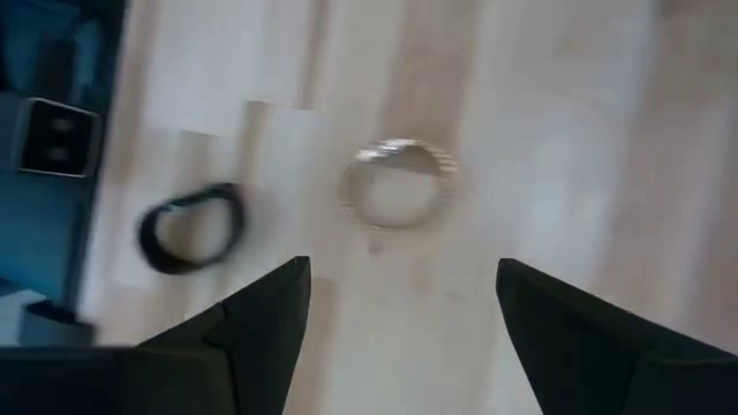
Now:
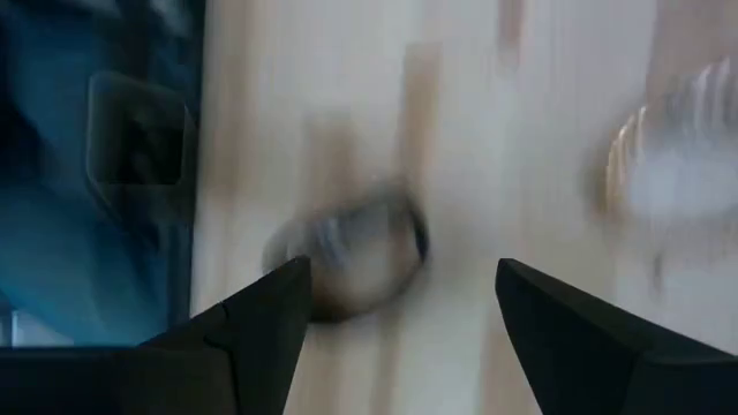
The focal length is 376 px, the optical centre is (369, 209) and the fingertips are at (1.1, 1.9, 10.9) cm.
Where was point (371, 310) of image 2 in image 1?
[212, 262]
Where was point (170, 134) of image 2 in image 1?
[82, 136]
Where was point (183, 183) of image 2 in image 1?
[88, 170]
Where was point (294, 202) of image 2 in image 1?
[164, 187]
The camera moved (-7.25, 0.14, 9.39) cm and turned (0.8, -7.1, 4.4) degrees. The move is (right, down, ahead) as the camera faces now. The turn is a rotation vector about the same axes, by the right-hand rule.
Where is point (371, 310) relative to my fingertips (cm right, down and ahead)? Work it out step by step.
Match in image 1: (212, 262)
Lens distortion: small
Without the rotation = (212, 262) rotated by (-0.8, 7.1, -4.4) degrees = (268, 275)
Shift in x = 268 − 371 = -103 px
Pixels from centre = 268 − 369 = -101 px
Depth = (focal length × move right − pixels from centre × move ahead) / shift = (376 × (-7.25) − (-101) × 9.39) / (-103) = (-2726 − (-948.39)) / (-103) = -1777.61 / (-103) = 17.3 cm
Right of the camera = (x − centre x) × depth / focal length = (371 − 369) × 17.3 / 376 = 0.1 cm
Down from the camera = (y − centre y) × depth / focal length = (310 − 209) × 17.3 / 376 = 4.6 cm
Offset = (right, down, depth) − fingertips = (0.1, 4.6, 17.3) − (1.1, 1.9, 10.9) = (-1.0, 2.7, 6.4) cm
Would closing now pinch that exact spot? no
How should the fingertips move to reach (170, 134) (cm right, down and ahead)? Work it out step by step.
Match in image 1: (82, 136)
Lens distortion: small, but the point shifts too little to triangulate reliably
Depth by eye ≈ 16.9 cm
Right of the camera = (x − centre x) × depth / focal length = (170 − 369) × 16.9 / 376 = -8.9 cm
Down from the camera = (y − centre y) × depth / focal length = (134 − 209) × 16.9 / 376 = -3.4 cm
Offset = (right, down, depth) − fingertips = (-8.9, -3.4, 16.9) − (1.1, 1.9, 10.9) = (-10.0, -5.3, 6.0) cm
Would closing now pinch that exact spot? no
